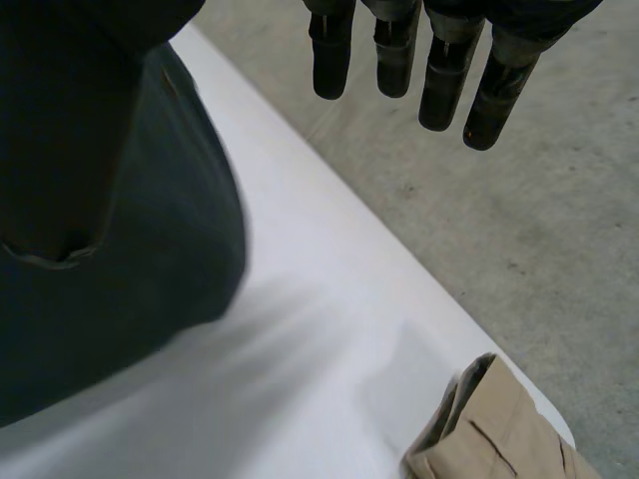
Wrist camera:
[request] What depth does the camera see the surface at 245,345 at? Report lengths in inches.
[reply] 11.7
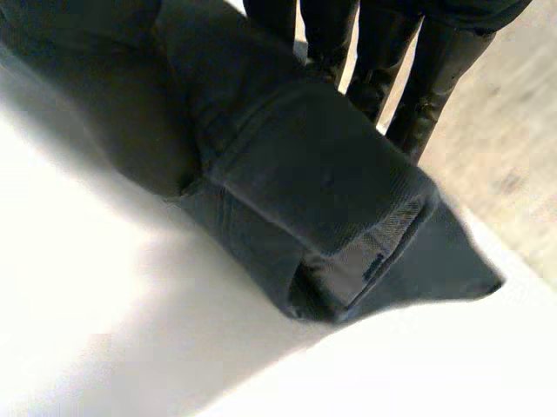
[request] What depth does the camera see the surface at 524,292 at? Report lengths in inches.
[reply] 16.5
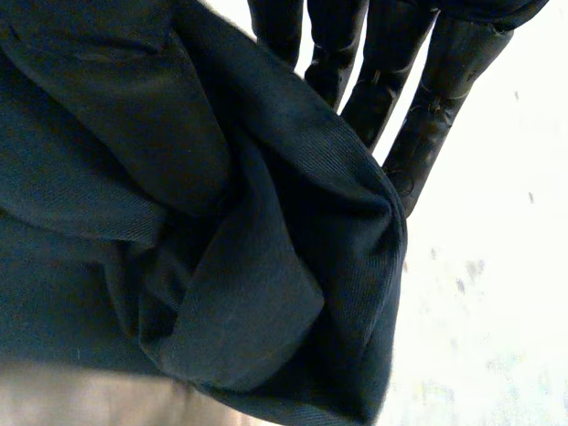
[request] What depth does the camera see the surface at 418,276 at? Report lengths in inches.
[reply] 19.4
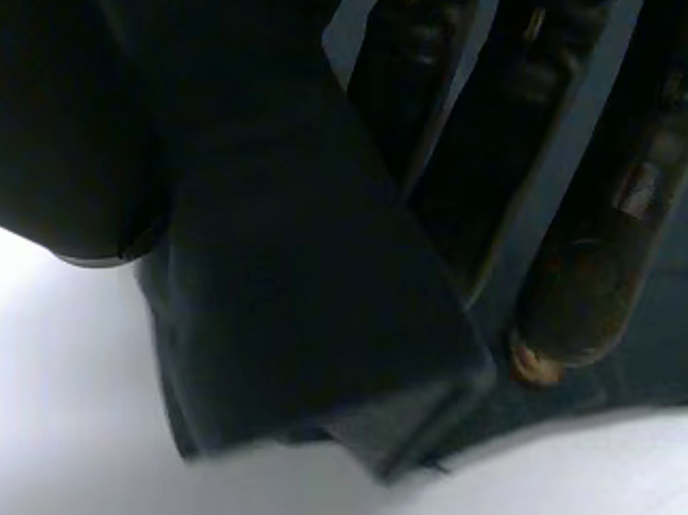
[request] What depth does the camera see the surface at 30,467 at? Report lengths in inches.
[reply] 6.6
